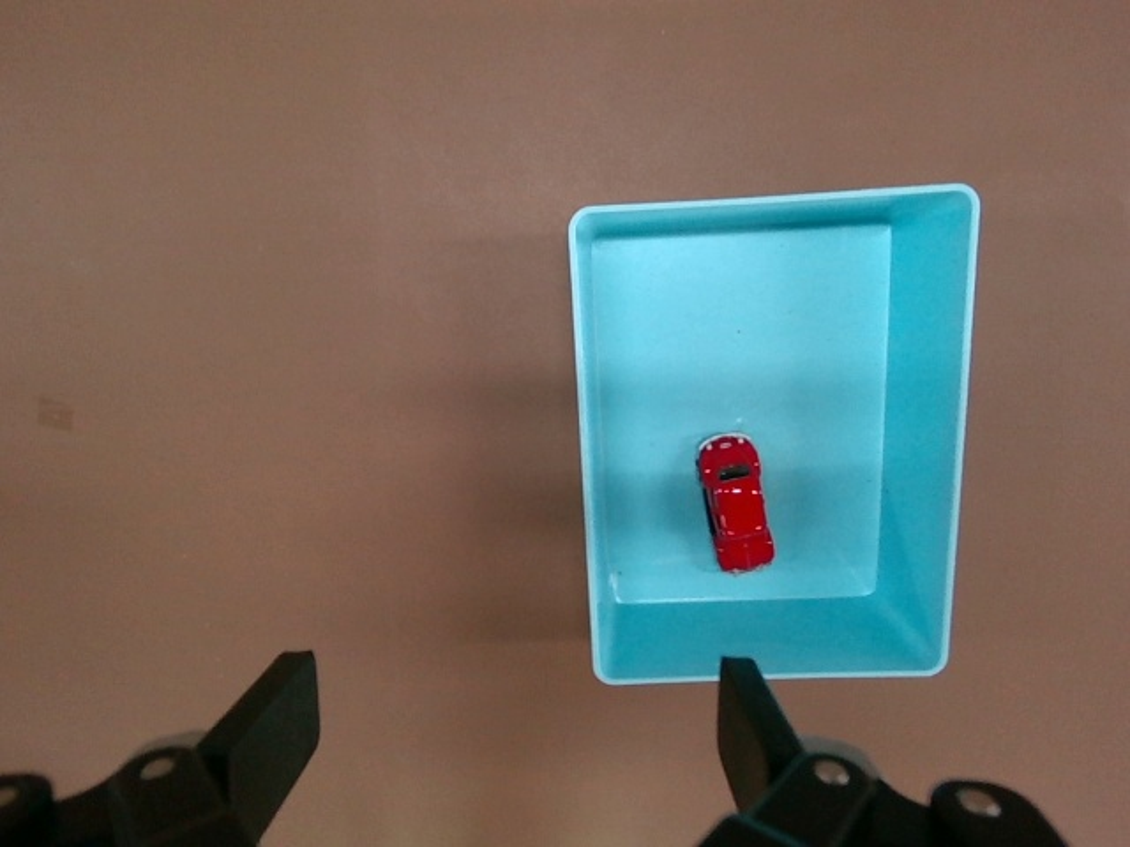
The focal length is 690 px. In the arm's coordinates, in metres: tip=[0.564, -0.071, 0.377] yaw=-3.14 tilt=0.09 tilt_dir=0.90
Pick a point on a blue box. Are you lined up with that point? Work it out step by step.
Blue box: at (802, 322)
Spot straight below the gripper: (579, 410)
Offset right in the image ≈ 0.169 m
Offset up in the image ≈ 0.067 m
Image right, in the arm's axes = (cos(yaw), sin(yaw)) = (cos(-3.14), sin(-3.14)) = (-1.000, -0.002)
Image up, in the arm's axes = (-sin(yaw), cos(yaw)) = (0.002, -1.000)
Move = offset right × image right + offset up × image up = 0.169 × (-1.000, -0.002) + 0.067 × (0.002, -1.000) = (-0.169, -0.067) m
Target = tip + move = (0.564, -0.071) + (-0.169, -0.067) = (0.395, -0.138) m
Length of the move = √((-0.169)² + (-0.067)²) = 0.182 m
Lined up (within 0.02 m)? 0.182 ≥ 0.02, so no
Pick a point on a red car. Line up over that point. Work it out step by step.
Red car: at (728, 459)
Spot straight below the gripper: (579, 410)
Offset right in the image ≈ 0.112 m
Offset up in the image ≈ -0.033 m
Image right, in the arm's axes = (cos(yaw), sin(yaw)) = (cos(-3.14), sin(-3.14)) = (-1.000, -0.002)
Image up, in the arm's axes = (-sin(yaw), cos(yaw)) = (0.002, -1.000)
Move = offset right × image right + offset up × image up = 0.112 × (-1.000, -0.002) + (-0.033) × (0.002, -1.000) = (-0.112, 0.033) m
Target = tip + move = (0.564, -0.071) + (-0.112, 0.033) = (0.452, -0.038) m
Length of the move = √((-0.112)² + 0.033²) = 0.117 m
Lined up before moving (within 0.02 m)? 0.117 ≥ 0.02, so no
